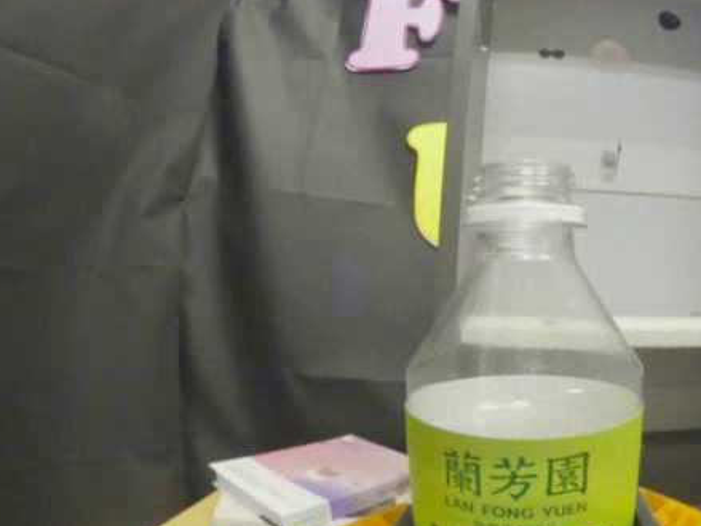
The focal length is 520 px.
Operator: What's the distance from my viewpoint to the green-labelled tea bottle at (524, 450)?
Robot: The camera is 9.6cm from the green-labelled tea bottle at (524, 450).
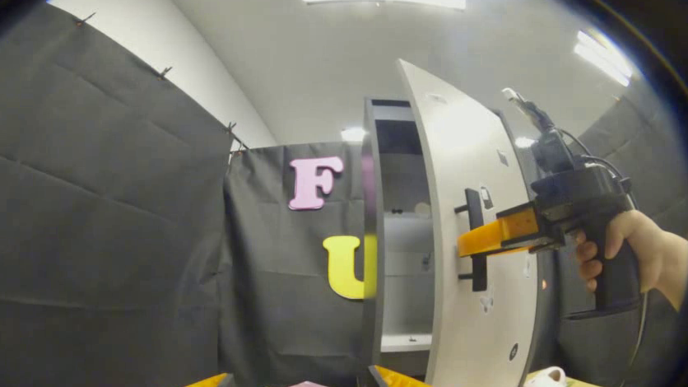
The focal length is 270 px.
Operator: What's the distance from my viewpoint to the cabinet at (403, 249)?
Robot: The camera is 81.1cm from the cabinet at (403, 249).
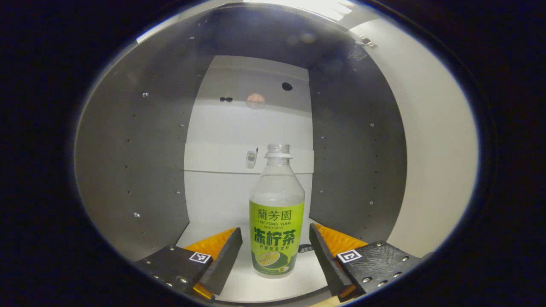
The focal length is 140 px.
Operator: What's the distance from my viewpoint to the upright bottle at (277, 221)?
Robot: The camera is 12.5cm from the upright bottle at (277, 221).
